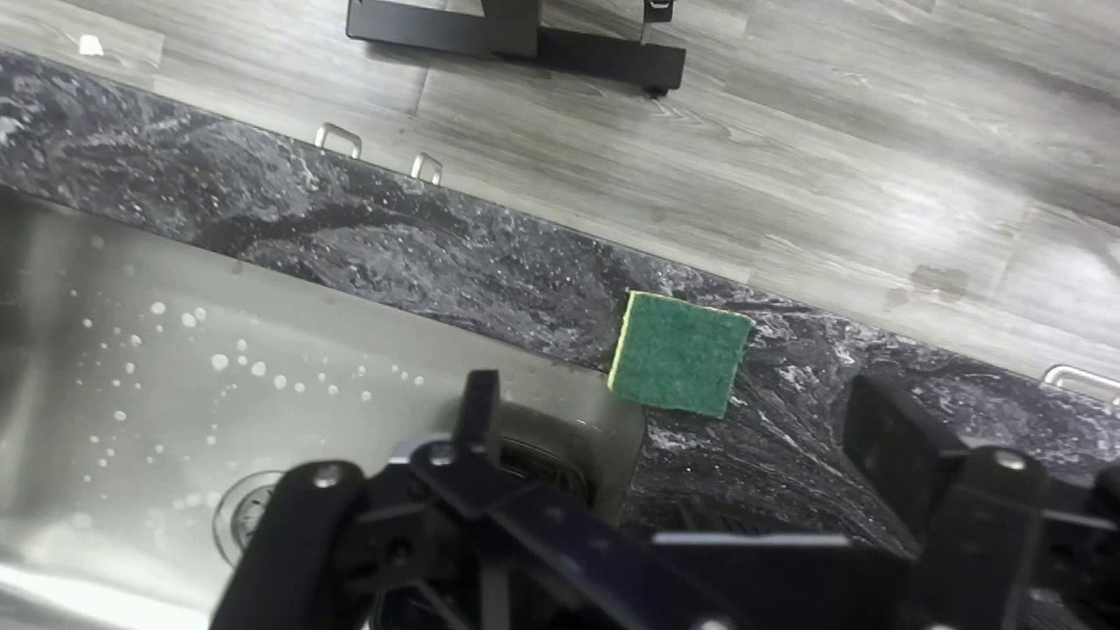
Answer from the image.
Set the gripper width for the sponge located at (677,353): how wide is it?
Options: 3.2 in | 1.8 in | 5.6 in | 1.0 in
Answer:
3.2 in
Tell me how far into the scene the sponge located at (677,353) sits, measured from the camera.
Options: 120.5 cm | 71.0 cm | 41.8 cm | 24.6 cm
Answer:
41.8 cm
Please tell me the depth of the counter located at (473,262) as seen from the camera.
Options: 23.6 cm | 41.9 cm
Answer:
41.9 cm
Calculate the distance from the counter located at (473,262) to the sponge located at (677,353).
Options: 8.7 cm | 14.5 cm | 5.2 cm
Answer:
14.5 cm
